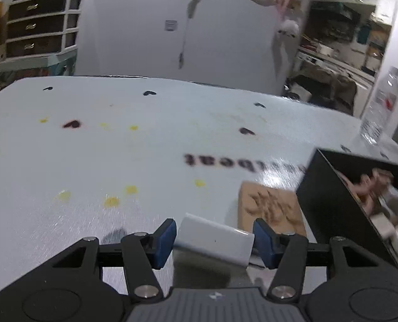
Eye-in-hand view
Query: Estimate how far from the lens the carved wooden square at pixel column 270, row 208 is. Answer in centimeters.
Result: The carved wooden square at pixel column 270, row 208 appears at a camera distance of 21.2 centimeters.
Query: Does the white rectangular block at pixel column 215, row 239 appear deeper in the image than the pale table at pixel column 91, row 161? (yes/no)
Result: no
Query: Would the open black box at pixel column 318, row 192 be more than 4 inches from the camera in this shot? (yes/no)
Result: yes
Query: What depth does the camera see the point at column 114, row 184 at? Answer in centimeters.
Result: Seen from the camera, the point at column 114, row 184 lies at a depth of 23.3 centimeters.
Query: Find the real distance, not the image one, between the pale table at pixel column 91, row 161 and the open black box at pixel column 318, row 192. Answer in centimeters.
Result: distance from the pale table at pixel column 91, row 161 to the open black box at pixel column 318, row 192 is roughly 25.6 centimeters
